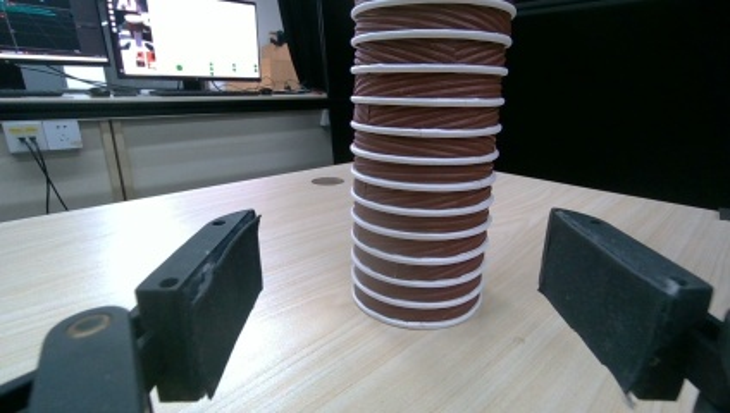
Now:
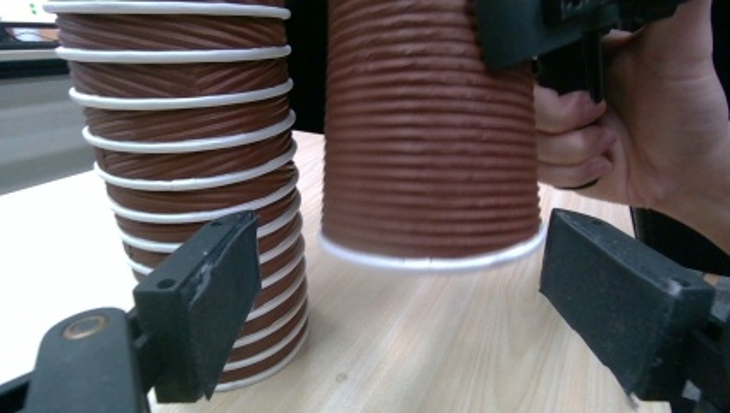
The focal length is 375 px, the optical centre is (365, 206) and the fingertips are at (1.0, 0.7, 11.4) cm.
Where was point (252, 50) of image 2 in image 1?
[495, 34]
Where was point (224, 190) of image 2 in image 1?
[455, 142]
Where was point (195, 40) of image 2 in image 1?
[461, 22]
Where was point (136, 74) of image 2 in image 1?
[414, 47]
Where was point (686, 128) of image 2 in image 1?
out of view
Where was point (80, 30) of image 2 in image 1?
[380, 18]
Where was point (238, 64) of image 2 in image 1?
[483, 43]
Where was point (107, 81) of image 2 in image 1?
[391, 52]
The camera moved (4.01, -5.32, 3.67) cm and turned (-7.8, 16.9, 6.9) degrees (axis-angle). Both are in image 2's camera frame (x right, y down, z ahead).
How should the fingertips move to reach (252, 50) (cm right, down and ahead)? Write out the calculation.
Same point in image 1: (495, 34)
Lens distortion: small
Without the rotation = (495, 34) rotated by (7.8, -16.9, -6.9) degrees = (360, -30)
Shift in x = 360 - 252 = 108 px
Pixels from centre = 360 - 365 = -5 px
Depth = (focal length * move right - pixels from centre * move ahead) / shift = (375 * 4.01 - (-5) * 3.67) / 108 = (1503.75 - (-18.35)) / 108 = 1522.1 / 108 = 14.1 cm
Right of the camera = (x - centre x) * depth / focal length = (252 - 365) * 14.1 / 375 = -4.2 cm
Down from the camera = (y - centre y) * depth / focal length = (50 - 206) * 14.1 / 375 = -5.9 cm
From the fingertips = (right, down, depth) - fingertips = (-4.2, -5.9, 14.1) - (1.0, 0.7, 11.4) = (-5.2, -6.6, 2.7) cm
Between the fingers? no
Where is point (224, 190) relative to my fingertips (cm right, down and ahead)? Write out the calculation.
Same point in image 1: (455, 142)
Lens distortion: small
Without the rotation = (455, 142) rotated by (7.8, -16.9, -6.9) degrees = (332, 86)
Shift in x = 332 - 224 = 108 px
Pixels from centre = 332 - 365 = -33 px
Depth = (focal length * move right - pixels from centre * move ahead) / shift = (375 * 4.01 - (-33) * 3.67) / 108 = (1503.75 - (-121.11)) / 108 = 1624.86 / 108 = 15.0 cm
Right of the camera = (x - centre x) * depth / focal length = (224 - 365) * 15.0 / 375 = -5.6 cm
Down from the camera = (y - centre y) * depth / focal length = (190 - 206) * 15.0 / 375 = -0.6 cm
From the fingertips = (right, down, depth) - fingertips = (-5.6, -0.6, 15.0) - (1.0, 0.7, 11.4) = (-6.6, -1.3, 3.6) cm
Between the fingers? no
